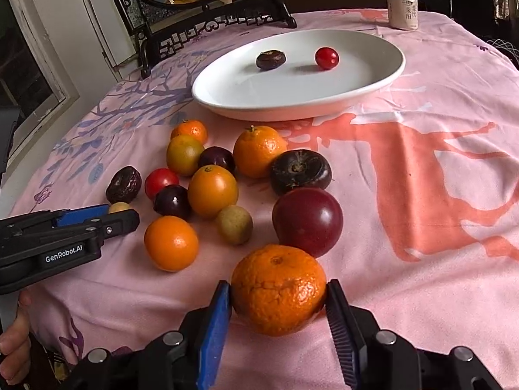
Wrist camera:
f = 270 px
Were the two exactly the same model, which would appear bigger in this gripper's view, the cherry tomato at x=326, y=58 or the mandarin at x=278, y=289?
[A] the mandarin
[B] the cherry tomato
A
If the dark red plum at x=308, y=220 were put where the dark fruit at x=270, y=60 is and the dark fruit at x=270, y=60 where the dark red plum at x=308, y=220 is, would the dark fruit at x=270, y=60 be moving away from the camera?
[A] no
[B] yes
A
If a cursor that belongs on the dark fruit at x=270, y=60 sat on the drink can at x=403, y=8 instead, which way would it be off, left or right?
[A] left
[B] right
B
